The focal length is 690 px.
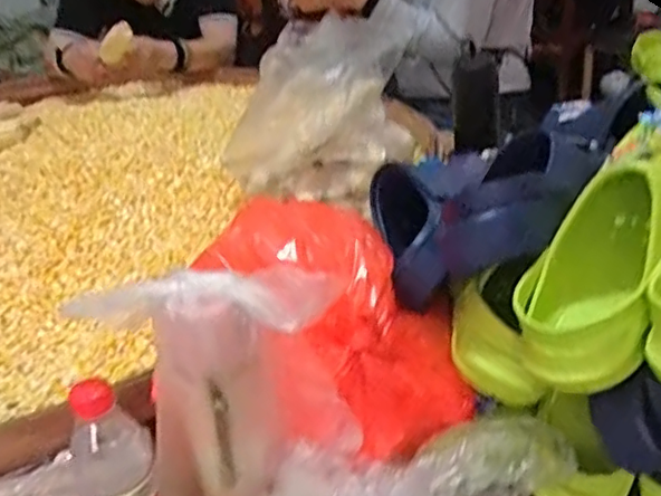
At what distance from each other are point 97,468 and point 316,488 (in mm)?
224

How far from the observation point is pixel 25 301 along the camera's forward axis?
92.5 cm

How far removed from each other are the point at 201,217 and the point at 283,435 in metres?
0.518

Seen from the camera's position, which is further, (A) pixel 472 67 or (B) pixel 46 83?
(B) pixel 46 83

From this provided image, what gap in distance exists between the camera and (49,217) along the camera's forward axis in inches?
40.89

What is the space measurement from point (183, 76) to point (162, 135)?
0.567 metres

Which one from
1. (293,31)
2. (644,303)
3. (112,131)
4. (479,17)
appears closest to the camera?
(644,303)

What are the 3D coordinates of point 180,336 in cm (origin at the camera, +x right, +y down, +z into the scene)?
(-11.0, 6.5, 50.9)

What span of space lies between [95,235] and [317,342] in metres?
0.538

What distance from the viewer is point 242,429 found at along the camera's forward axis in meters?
0.550

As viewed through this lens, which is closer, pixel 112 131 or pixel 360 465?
pixel 360 465

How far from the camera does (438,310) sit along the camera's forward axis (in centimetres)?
65.4

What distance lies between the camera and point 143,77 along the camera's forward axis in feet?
5.392

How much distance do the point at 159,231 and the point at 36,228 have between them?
193 millimetres

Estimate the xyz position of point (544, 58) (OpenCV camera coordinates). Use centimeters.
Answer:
(78.3, -69.3, 250.0)

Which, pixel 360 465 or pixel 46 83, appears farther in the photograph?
pixel 46 83

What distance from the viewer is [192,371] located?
1.712 ft

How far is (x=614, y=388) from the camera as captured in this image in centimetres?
52.2

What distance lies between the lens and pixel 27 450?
0.620m

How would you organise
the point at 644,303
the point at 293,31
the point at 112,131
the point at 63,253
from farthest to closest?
1. the point at 112,131
2. the point at 63,253
3. the point at 293,31
4. the point at 644,303

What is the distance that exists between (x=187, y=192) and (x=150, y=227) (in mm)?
84

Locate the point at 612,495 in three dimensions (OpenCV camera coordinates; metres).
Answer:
(0.239, 0.210, 0.577)

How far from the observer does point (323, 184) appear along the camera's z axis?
922 millimetres
